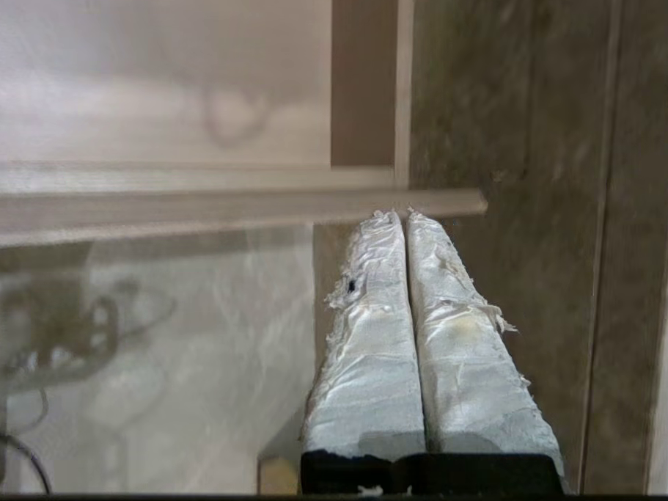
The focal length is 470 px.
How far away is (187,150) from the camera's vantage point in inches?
15.86

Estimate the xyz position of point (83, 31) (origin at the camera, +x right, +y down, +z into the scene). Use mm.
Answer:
(-180, -158, 356)

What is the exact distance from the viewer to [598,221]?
34.8 centimetres

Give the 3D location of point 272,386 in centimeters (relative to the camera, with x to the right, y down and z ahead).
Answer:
(-9.2, 20.9, 73.5)

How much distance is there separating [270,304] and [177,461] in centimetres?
25.1

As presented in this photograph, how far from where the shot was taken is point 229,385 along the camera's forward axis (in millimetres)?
696

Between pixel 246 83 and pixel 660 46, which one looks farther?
pixel 246 83

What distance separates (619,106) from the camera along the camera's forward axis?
0.323 m

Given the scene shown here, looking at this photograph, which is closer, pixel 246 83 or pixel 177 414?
pixel 246 83

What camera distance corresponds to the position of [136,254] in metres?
0.600

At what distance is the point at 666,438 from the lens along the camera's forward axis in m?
0.350

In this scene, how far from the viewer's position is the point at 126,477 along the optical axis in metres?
0.639

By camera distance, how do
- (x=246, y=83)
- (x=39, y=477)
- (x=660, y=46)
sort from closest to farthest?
(x=660, y=46), (x=246, y=83), (x=39, y=477)

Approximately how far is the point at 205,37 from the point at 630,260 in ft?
1.233

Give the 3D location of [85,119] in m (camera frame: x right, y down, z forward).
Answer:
(-0.183, -0.097, 0.364)

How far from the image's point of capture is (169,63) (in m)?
0.386

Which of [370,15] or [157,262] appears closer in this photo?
[370,15]

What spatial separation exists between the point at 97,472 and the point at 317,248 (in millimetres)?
413

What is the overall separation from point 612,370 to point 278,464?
54.6 cm

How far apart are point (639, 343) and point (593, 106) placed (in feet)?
0.590

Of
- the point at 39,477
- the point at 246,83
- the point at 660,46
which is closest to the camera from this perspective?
the point at 660,46

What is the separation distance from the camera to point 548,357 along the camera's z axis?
15.95 inches

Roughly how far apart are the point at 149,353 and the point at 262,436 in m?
0.233
